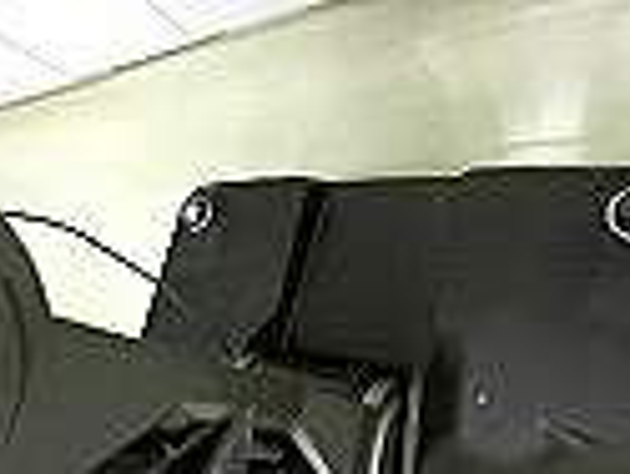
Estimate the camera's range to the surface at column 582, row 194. approximately 0.429 metres
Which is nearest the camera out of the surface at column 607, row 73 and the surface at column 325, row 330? the surface at column 325, row 330
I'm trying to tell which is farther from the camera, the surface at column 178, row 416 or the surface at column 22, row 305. the surface at column 178, row 416
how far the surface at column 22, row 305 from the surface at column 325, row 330 approximately 0.392 metres
